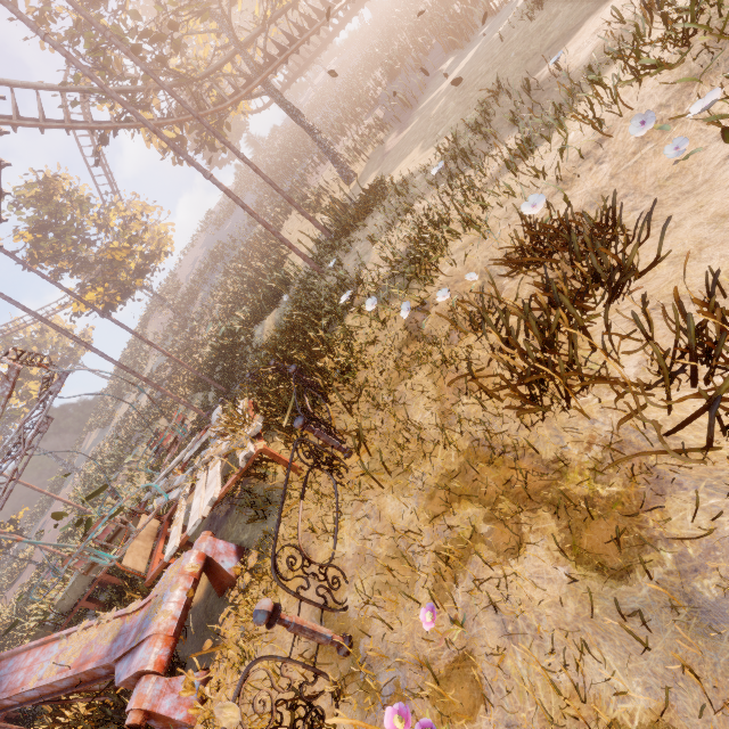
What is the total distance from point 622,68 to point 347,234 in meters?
7.59

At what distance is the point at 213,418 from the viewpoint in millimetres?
9422

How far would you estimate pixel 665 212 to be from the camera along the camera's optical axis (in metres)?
3.14

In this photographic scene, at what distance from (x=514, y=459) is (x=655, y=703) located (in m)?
1.16

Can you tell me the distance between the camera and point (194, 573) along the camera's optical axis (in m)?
4.27

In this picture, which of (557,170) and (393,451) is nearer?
(393,451)

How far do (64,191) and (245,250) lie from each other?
13.3 m

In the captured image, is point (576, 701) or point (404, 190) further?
point (404, 190)

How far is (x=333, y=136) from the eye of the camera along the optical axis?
30.7m

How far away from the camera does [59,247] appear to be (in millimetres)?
28625

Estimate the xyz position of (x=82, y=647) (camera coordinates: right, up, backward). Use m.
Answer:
(-3.43, -3.44, -4.43)

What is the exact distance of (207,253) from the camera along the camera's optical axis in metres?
49.6

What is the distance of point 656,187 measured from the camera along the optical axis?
3.36 meters

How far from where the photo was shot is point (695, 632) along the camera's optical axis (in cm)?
141

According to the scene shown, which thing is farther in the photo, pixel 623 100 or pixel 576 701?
pixel 623 100

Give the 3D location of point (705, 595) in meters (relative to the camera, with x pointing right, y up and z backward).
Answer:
(1.36, -0.92, -1.45)

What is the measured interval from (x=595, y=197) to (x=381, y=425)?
3345mm

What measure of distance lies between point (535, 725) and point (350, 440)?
10.6ft

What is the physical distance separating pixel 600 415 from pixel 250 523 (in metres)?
4.49

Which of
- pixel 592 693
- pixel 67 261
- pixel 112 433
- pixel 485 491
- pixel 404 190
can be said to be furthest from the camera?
pixel 112 433

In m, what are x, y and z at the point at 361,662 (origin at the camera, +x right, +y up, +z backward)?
(-0.02, -2.03, -2.49)

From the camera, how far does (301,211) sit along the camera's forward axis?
456 inches

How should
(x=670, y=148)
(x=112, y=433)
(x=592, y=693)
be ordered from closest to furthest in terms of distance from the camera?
(x=592, y=693) < (x=670, y=148) < (x=112, y=433)
